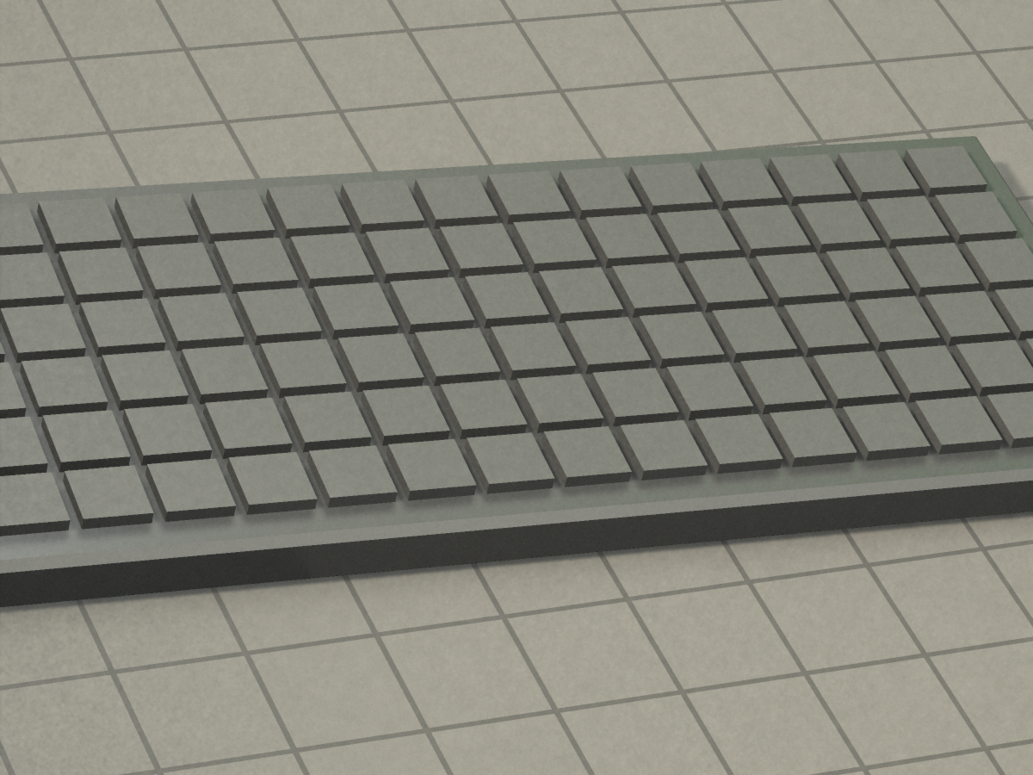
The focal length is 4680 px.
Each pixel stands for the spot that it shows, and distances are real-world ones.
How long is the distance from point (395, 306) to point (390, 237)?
23 millimetres

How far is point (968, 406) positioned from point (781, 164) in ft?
0.315

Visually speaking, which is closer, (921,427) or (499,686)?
(499,686)

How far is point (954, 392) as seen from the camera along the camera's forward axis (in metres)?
1.114

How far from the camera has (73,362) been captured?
1.061 m

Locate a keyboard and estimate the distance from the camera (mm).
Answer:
[505, 362], 1092 mm

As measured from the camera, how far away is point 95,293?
108.1 cm

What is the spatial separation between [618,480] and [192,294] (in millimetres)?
110

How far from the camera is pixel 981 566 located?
42.97 inches

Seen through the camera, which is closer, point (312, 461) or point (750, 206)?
point (312, 461)

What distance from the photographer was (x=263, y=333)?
108.1cm

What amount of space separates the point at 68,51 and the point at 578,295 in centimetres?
15.8

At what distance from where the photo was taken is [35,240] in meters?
1.092

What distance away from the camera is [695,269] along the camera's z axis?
1.131 metres

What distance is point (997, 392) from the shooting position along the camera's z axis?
111.9 cm

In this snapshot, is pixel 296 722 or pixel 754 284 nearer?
pixel 296 722

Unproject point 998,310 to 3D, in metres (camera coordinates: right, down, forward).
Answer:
(0.118, -0.019, 1.146)

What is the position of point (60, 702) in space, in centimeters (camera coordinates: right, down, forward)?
(-9.7, 6.7, 99.9)
